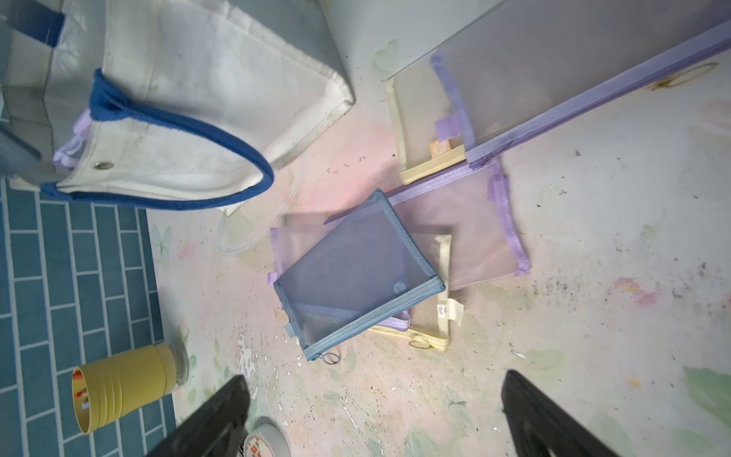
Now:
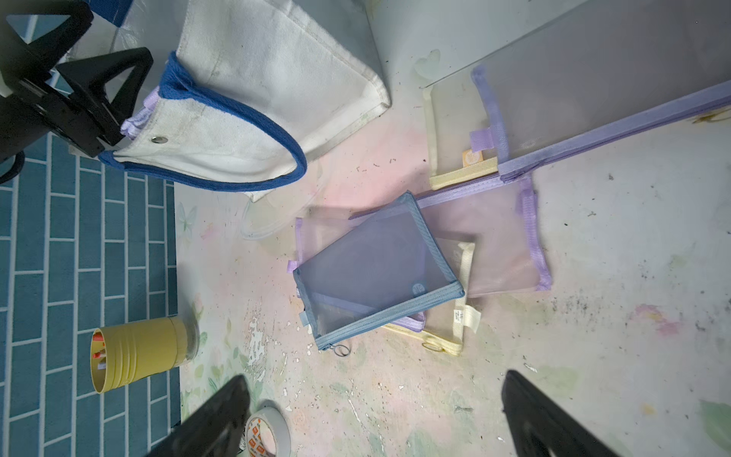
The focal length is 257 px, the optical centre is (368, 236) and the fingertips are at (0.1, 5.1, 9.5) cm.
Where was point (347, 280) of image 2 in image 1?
[328, 287]
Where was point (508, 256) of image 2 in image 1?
[484, 244]
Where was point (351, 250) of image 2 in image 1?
[329, 255]
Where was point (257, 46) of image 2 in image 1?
[197, 54]
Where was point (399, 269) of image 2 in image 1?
[378, 269]
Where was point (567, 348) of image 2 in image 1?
[551, 330]
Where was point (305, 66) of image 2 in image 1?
[255, 69]
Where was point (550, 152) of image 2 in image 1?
[515, 134]
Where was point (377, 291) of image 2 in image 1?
[359, 294]
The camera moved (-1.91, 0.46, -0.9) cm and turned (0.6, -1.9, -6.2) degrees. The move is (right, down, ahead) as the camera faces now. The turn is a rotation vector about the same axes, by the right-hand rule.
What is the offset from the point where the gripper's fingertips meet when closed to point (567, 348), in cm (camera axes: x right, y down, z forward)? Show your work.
Same point in image 1: (551, 330)
Lens distortion: small
With the camera's turn undone = (551, 330) rotated by (-0.6, 1.9, 6.2) degrees = (553, 356)
Parallax in x = 553 - 567 = -14 px
Pixels from centre = 553 - 368 = 185 px
Depth = (focal length * move right - pixels from centre * move ahead) / parallax = (257 * (-1.91) - 185 * (-0.9)) / (-14) = (-490.87 - (-166.5)) / (-14) = -324.37 / (-14) = 23.2 cm
Right of the camera ~ 17.9 cm
Down from the camera ~ 9.4 cm
Offset = (right, down, depth) - fingertips = (17.9, 9.4, 23.2) - (0.1, 5.1, 9.5) = (17.8, 4.3, 13.7) cm
Between the fingers? no
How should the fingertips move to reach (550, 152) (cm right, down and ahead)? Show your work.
Same point in image 1: (515, 134)
Lens distortion: small, but non-square pixels can throw off triangulation
Depth ~ 23.7 cm
Right of the camera ~ 16.8 cm
Down from the camera ~ -7.3 cm
Offset = (right, down, depth) - fingertips = (16.8, -7.3, 23.7) - (0.1, 5.1, 9.5) = (16.7, -12.4, 14.2) cm
Between the fingers? no
